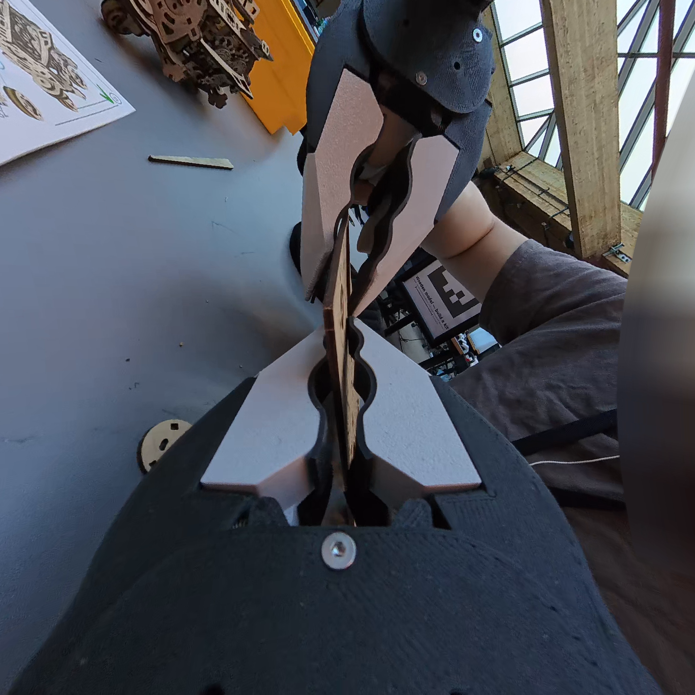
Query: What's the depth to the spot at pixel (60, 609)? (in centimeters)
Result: 7.9 cm
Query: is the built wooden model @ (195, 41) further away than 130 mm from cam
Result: yes
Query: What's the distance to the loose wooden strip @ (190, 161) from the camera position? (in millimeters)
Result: 218 mm
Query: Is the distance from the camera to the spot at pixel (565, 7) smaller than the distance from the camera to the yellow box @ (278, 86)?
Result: no
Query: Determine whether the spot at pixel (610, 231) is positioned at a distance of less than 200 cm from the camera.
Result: no
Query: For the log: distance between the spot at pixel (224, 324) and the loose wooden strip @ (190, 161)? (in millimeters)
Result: 137 mm
